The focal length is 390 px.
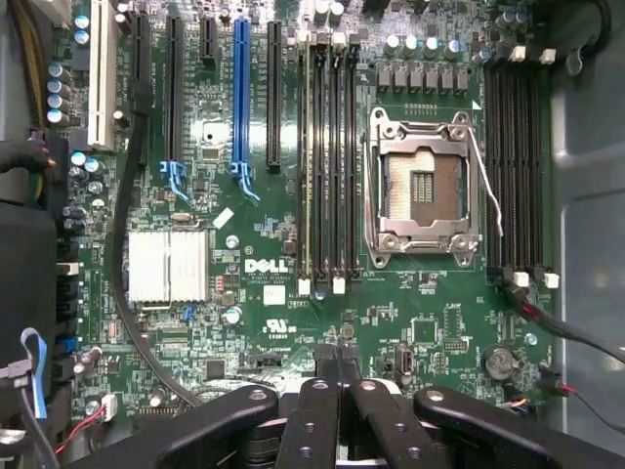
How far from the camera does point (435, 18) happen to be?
0.26 meters

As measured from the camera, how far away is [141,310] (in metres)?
0.23

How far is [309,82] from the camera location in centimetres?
22.1

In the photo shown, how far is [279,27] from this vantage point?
0.779ft

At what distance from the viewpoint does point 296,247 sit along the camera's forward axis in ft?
0.79

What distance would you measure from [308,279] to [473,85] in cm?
17.0

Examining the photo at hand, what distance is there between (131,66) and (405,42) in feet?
0.57

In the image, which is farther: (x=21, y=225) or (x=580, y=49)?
(x=580, y=49)

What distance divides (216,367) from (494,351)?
0.585 ft

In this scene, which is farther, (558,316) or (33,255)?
(558,316)

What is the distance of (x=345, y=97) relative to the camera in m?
0.24

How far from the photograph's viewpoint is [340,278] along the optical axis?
232mm

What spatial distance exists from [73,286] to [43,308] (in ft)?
0.10

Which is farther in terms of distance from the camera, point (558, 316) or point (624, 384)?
point (558, 316)

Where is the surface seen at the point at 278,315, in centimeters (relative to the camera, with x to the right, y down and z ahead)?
(-2.0, 4.7, 23.9)

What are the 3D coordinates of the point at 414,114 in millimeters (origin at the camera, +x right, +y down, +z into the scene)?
(67, -82, 251)

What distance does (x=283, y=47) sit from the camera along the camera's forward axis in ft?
0.80

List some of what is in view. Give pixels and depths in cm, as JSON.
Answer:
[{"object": "empty CPU socket", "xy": [422, 187], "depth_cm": 24.8}]
